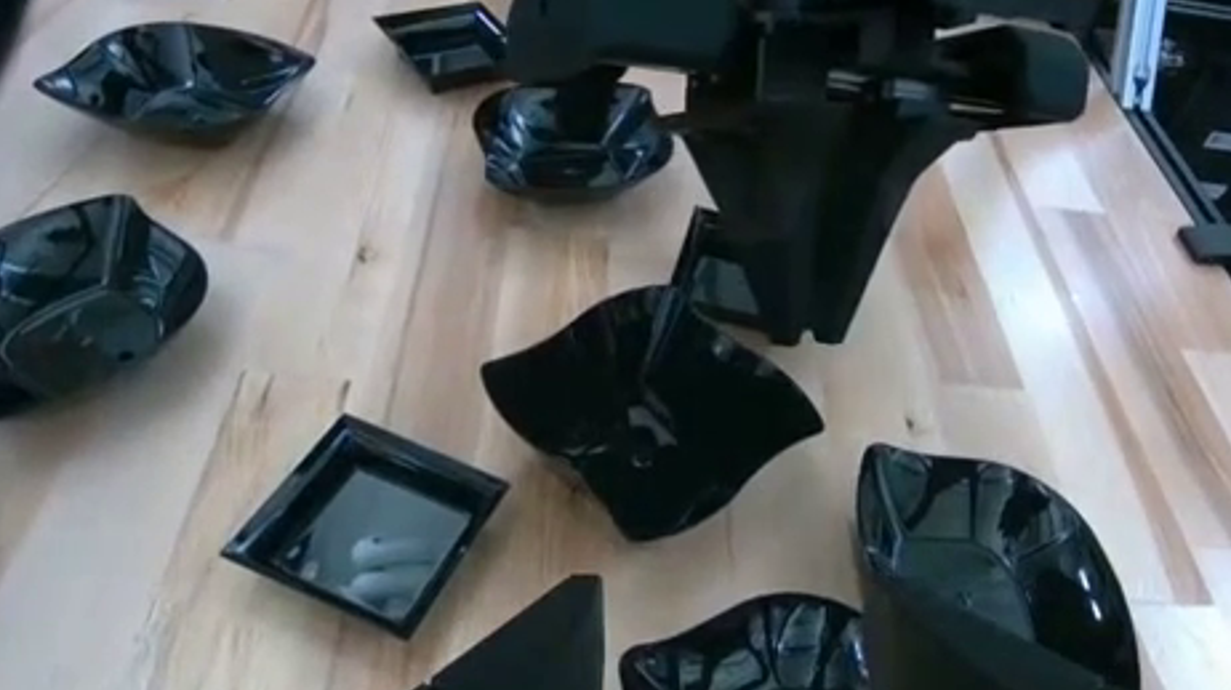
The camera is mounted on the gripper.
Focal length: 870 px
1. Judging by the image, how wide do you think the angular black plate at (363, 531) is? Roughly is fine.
Roughly 0.06 m
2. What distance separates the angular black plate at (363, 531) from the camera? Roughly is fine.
Roughly 0.27 m
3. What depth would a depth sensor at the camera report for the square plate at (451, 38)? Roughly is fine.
Roughly 0.45 m
